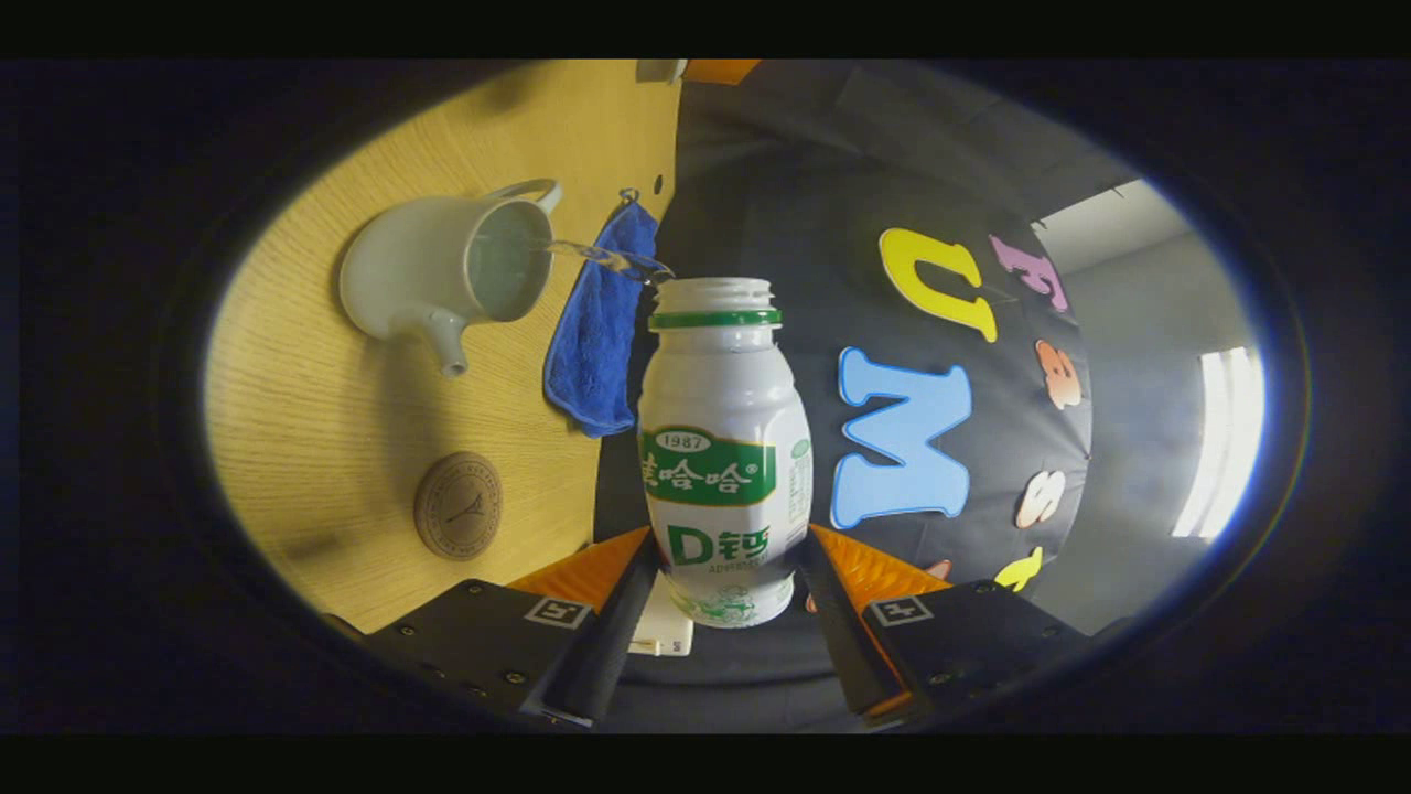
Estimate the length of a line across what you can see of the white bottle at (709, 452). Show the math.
Actual span: about 5.3 cm
Endpoints: (639, 452), (810, 452)
Apparent span = 810 - 639 = 171 px
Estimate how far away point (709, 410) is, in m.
0.087
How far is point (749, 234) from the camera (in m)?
0.525
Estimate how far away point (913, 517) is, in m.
0.504
